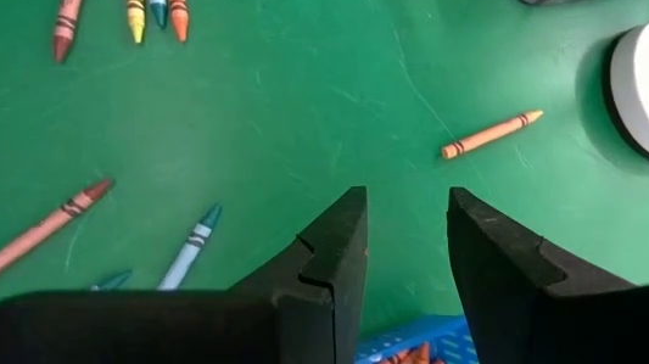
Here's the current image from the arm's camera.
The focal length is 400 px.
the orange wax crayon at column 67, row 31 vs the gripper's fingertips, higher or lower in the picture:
Higher.
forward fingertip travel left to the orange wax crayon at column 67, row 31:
124 mm.
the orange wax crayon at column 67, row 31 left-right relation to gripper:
Left.
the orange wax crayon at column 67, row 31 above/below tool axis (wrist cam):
Up: 37 mm.
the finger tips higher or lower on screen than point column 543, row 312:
Higher.
